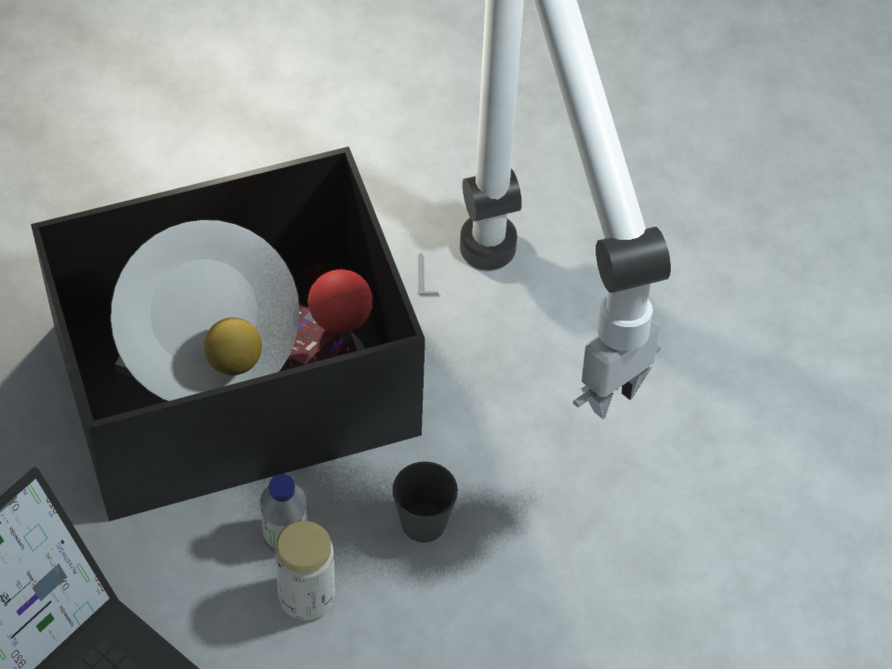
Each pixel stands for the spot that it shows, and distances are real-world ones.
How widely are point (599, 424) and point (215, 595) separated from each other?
1.737 feet

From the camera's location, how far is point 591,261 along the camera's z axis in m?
2.766

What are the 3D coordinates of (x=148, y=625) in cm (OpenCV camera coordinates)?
(-34.9, 34.2, 244.3)

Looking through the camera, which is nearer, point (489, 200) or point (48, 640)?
point (48, 640)

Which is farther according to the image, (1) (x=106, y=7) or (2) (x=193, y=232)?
(1) (x=106, y=7)

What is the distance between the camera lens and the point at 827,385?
2.669 meters

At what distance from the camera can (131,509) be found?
8.283 feet

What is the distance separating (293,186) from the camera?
2598 mm

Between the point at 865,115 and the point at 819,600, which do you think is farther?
the point at 865,115

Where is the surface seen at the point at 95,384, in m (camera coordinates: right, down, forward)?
(-0.444, 0.063, 2.635)

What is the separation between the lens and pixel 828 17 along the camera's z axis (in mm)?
3019

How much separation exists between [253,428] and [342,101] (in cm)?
62.6

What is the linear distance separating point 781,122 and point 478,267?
0.501 meters

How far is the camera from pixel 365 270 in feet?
8.697

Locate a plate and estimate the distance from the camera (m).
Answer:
[196,296], 2.499 m

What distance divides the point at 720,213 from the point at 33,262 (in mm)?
919

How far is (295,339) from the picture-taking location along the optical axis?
2537 mm

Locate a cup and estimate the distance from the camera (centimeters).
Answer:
[425,500], 254.7 centimeters

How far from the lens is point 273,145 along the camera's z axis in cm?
285.9
